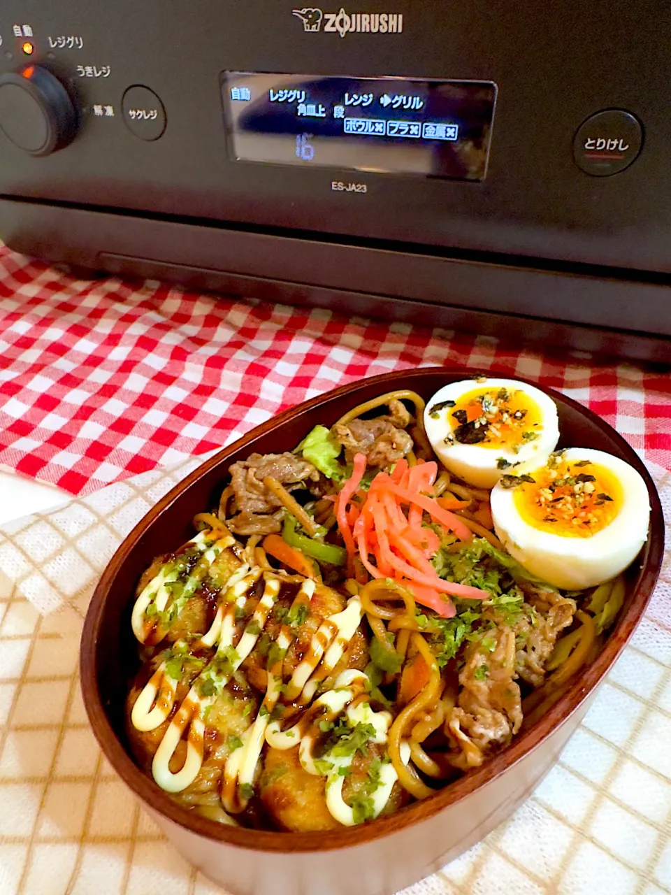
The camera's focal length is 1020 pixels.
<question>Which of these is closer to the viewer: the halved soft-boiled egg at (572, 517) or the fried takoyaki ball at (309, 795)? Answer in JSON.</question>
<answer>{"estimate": "fried takoyaki ball"}</answer>
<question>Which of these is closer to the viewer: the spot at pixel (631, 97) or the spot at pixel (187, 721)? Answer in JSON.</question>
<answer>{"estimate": "spot at pixel (187, 721)"}</answer>
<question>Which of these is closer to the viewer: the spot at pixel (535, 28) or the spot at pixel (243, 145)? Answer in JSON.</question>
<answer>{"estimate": "spot at pixel (535, 28)"}</answer>
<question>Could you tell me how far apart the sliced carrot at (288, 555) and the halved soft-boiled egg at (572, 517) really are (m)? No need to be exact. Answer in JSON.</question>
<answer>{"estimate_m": 0.09}</answer>
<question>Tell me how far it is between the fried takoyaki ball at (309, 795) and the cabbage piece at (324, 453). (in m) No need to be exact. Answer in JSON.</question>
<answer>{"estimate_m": 0.12}</answer>
